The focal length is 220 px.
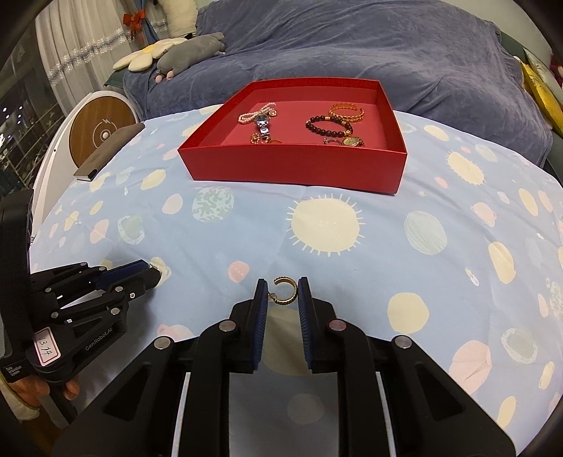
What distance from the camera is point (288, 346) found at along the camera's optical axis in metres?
0.132

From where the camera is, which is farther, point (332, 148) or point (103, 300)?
point (332, 148)

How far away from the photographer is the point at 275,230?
0.629 ft

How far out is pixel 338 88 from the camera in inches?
12.45

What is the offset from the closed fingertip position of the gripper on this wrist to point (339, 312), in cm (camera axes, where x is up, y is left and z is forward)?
(-2.3, -4.0, 1.3)

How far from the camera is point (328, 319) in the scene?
8.6 cm

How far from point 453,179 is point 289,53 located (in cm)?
86.0

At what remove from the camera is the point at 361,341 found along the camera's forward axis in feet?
0.222

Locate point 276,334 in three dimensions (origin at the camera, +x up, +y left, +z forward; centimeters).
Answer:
(-7.4, 0.4, 13.8)

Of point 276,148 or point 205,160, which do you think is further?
point 205,160

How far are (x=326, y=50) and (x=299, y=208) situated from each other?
0.880m

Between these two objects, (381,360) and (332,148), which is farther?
(332,148)

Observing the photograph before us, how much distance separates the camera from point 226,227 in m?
0.202

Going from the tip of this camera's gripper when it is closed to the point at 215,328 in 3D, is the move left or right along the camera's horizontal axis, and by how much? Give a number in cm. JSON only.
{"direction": "left", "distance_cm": 2.7}

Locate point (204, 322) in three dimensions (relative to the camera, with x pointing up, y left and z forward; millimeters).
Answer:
(-73, 60, 149)

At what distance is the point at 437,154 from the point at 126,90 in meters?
1.446

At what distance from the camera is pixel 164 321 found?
0.152m

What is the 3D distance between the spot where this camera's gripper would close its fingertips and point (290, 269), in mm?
39

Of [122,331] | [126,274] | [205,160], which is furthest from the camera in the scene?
[205,160]

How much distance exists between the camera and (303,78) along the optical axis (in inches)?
12.56

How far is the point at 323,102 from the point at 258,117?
0.438ft

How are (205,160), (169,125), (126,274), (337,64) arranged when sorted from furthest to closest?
(337,64) → (169,125) → (205,160) → (126,274)

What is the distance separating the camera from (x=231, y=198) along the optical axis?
0.728 ft

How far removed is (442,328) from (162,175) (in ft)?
1.225

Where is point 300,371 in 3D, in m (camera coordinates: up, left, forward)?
(-0.095, -0.012, 0.121)

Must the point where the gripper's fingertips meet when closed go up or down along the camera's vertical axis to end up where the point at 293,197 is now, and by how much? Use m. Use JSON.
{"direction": "up", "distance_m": 0.067}

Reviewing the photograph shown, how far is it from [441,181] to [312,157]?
161 mm
